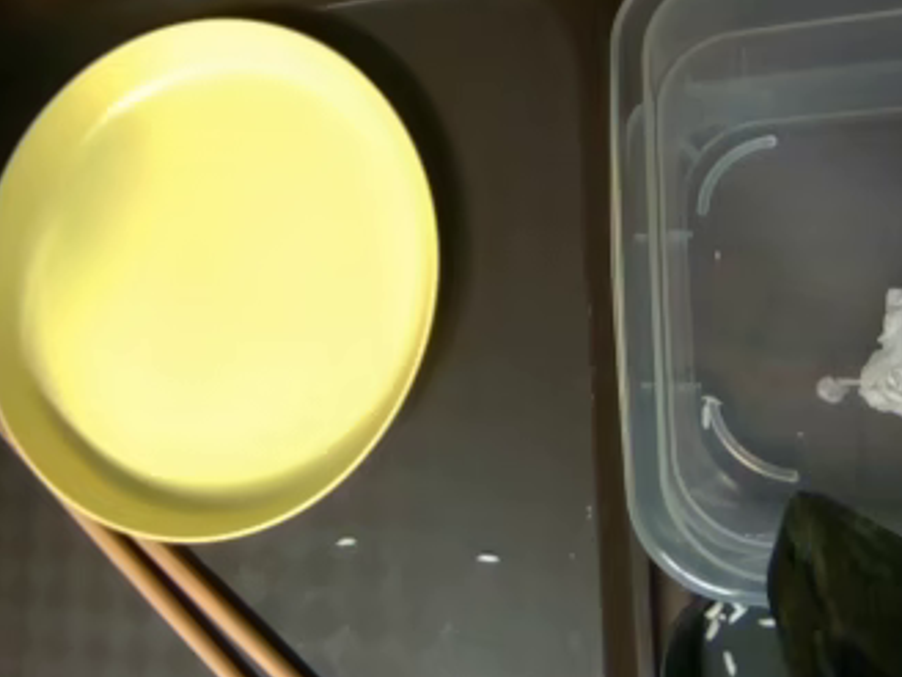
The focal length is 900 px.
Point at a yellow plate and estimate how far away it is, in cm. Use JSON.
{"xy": [207, 282], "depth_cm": 33.1}
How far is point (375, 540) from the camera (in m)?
0.294
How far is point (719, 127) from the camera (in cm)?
27.1
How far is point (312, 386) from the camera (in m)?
0.309
